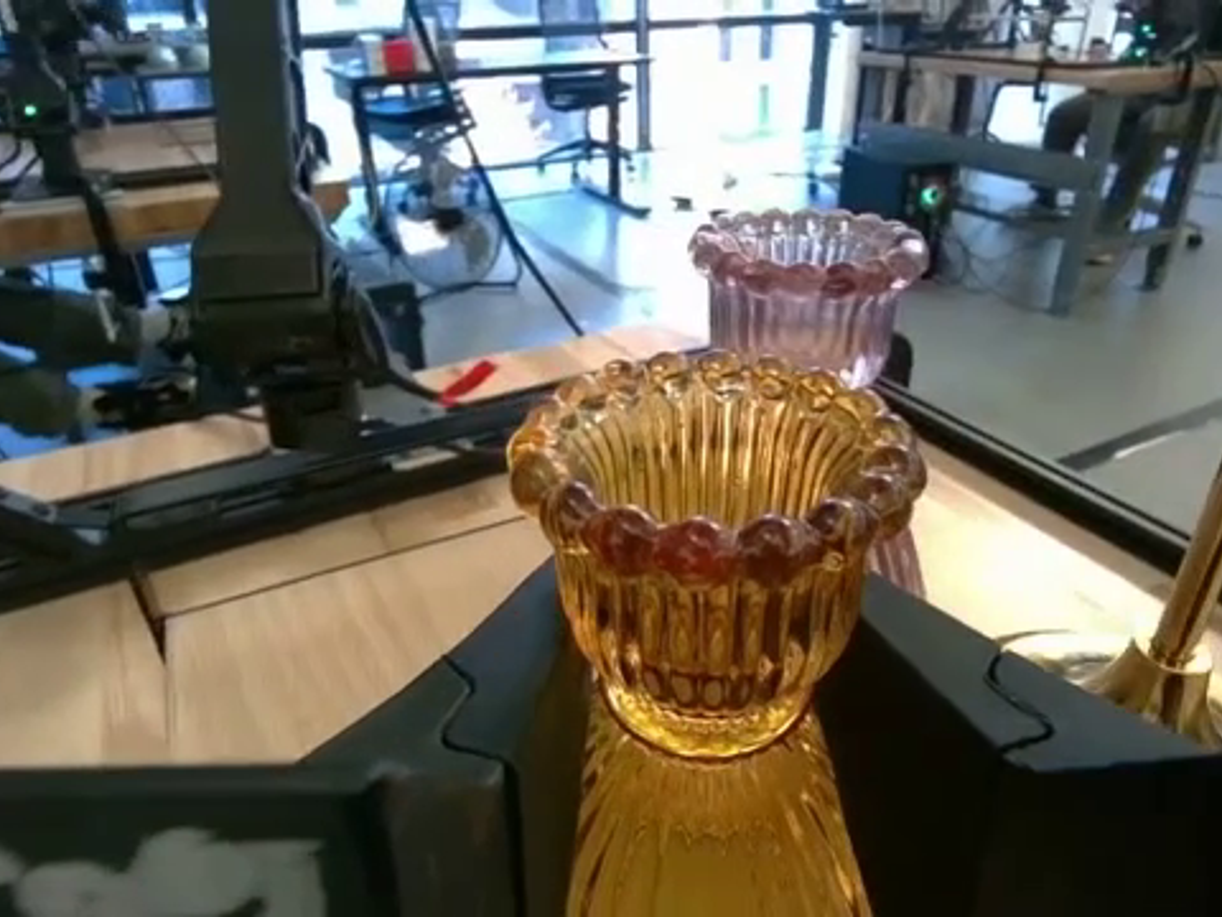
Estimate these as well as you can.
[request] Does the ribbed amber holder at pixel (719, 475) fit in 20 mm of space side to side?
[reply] no
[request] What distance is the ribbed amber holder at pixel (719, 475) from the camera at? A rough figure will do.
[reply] 98 mm
